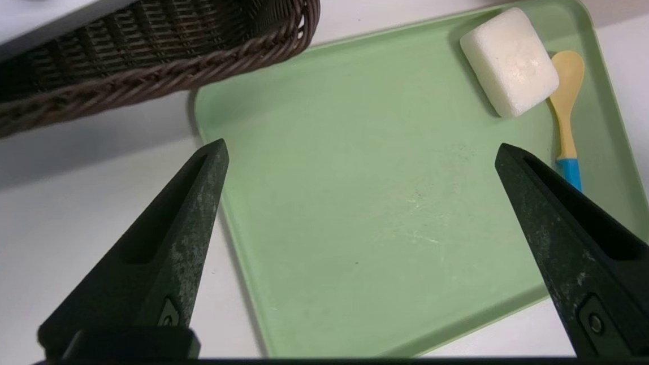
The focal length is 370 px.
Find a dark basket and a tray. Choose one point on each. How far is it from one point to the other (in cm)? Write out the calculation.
Dark basket: at (141, 72), depth ≈ 18.6 cm
Tray: at (338, 213), depth ≈ 30.3 cm
Offset in the image plane ≈ 13.6 cm
Depth offset = 30.3 − 18.6 = 11.7 cm
Total distance = √(offset in the image plane² + depth offset²) = √(13.6² + 11.7²) = 17.9 cm
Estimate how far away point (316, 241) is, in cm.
29.8
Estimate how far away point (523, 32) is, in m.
0.317
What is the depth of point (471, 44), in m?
0.314
